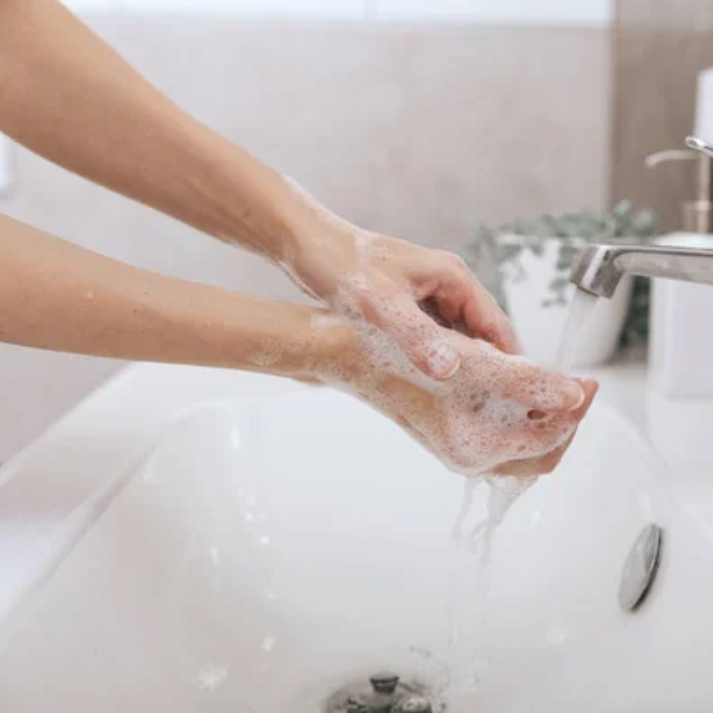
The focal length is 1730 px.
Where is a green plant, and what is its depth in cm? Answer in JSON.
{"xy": [571, 239], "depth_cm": 121.2}
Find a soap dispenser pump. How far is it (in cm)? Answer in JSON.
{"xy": [694, 307], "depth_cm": 107.4}
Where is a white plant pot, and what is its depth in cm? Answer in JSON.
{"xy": [555, 314], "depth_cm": 121.1}
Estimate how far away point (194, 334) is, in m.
0.773
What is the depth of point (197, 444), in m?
1.019
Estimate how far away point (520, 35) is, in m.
1.624
